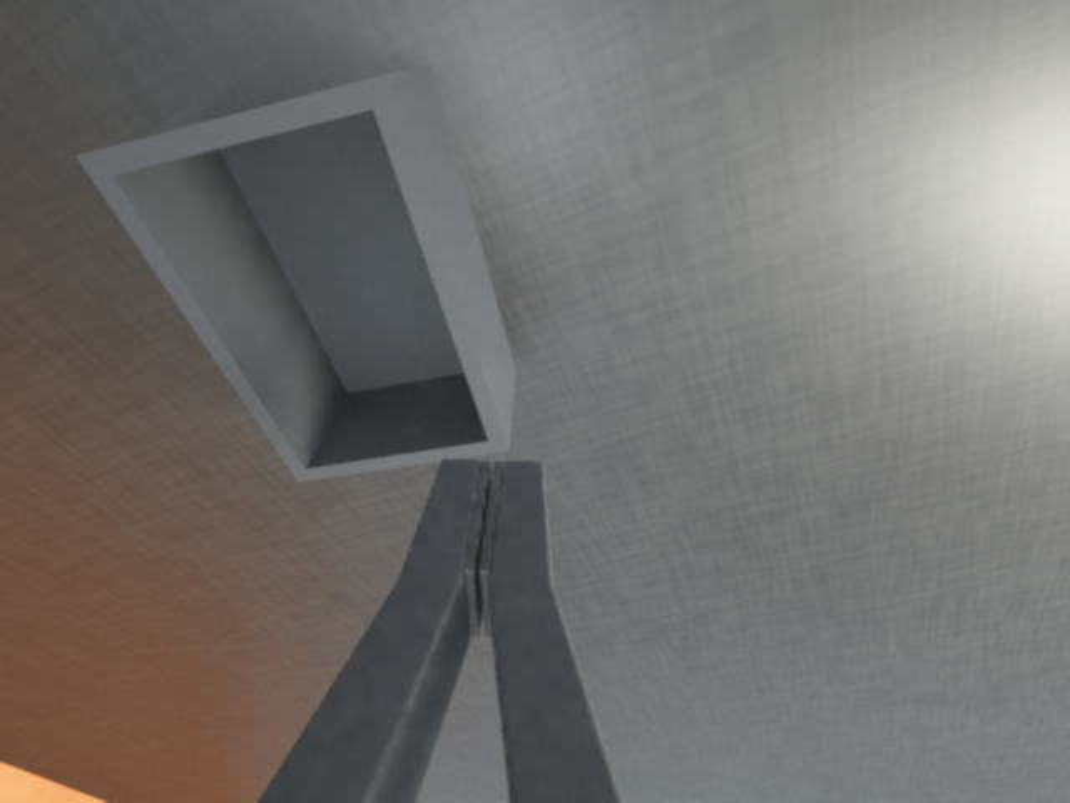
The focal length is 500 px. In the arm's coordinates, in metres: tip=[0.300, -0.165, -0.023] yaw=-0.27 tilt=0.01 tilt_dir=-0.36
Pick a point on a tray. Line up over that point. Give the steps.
Tray: pixel (330, 271)
Going straight down, the gripper lands at: (512, 335)
Gap right in the image ~ -0.054 m
Gap up in the image ~ 0.022 m
Image right, in the arm's axes = (cos(yaw), sin(yaw)) = (cos(-0.27), sin(-0.27)) = (0.964, -0.267)
Image up, in the arm's axes = (-sin(yaw), cos(yaw)) = (0.267, 0.964)
Move = gap right * image right + gap up * image up = -0.054 * (0.964, -0.267) + 0.022 * (0.267, 0.964) = (-0.046, 0.036) m
New position = tip + move = (0.300, -0.165) + (-0.046, 0.036) = (0.254, -0.129) m
Distance to move = sqrt((-0.046)**2 + 0.036**2) = 0.058 m
Lined up before the move (within 0.02 m)? 0.058 >= 0.02, so no
